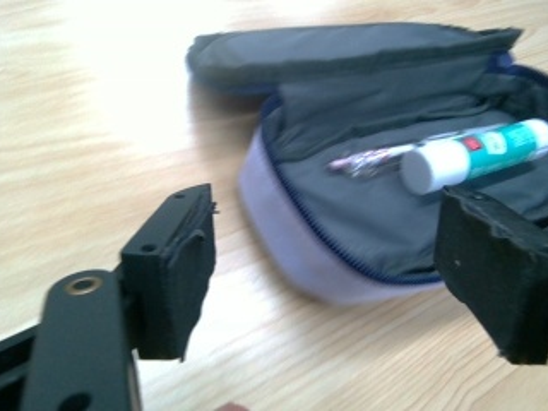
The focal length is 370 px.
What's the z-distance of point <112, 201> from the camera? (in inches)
about 7.5 in
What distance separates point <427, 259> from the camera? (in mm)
about 170 mm
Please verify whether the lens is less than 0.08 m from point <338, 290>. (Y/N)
N
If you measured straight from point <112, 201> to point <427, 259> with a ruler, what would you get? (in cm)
about 15.7 cm
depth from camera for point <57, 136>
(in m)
about 0.210 m
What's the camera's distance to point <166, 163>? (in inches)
about 8.2 in
